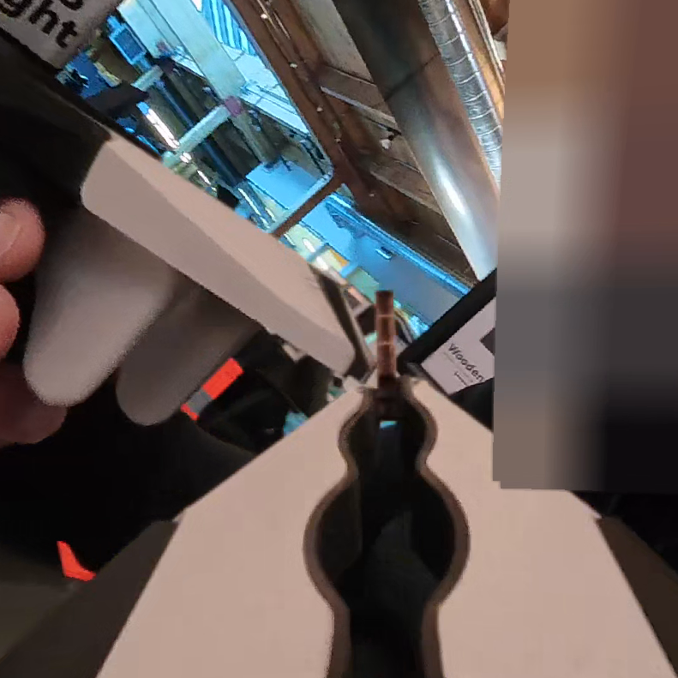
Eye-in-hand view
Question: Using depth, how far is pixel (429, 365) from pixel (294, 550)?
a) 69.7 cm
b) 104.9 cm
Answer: a) 69.7 cm

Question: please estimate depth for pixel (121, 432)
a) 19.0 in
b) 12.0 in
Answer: b) 12.0 in

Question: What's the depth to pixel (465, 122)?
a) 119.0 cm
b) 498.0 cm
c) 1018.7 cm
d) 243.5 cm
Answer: b) 498.0 cm

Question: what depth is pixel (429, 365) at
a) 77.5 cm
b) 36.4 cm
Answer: a) 77.5 cm

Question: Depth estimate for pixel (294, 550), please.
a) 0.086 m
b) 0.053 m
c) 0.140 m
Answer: a) 0.086 m

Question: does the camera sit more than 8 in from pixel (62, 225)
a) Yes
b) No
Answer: b) No

